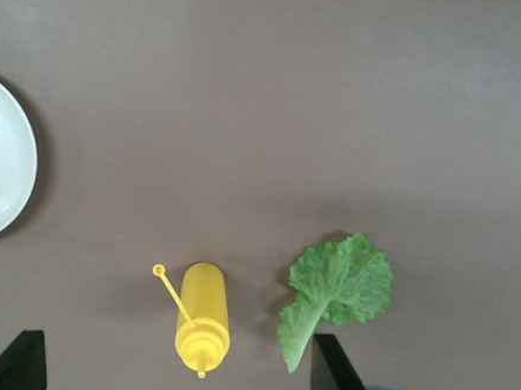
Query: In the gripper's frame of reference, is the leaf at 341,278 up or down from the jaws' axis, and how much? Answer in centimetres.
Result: down by 9.2
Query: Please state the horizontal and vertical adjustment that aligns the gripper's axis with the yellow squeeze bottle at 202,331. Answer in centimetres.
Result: right by 0.5; down by 9.6
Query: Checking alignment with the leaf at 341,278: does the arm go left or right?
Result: right
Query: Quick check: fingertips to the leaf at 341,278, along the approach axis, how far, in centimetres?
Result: 33.3
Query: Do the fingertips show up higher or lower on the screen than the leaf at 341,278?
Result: Lower
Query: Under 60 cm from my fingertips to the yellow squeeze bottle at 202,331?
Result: Yes
